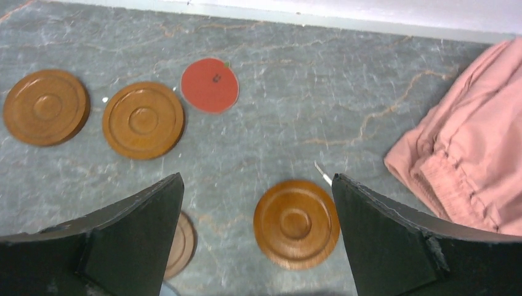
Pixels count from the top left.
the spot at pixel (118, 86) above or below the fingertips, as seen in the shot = above
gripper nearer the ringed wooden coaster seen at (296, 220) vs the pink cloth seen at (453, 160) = ringed wooden coaster
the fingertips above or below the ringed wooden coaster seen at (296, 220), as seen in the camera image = above
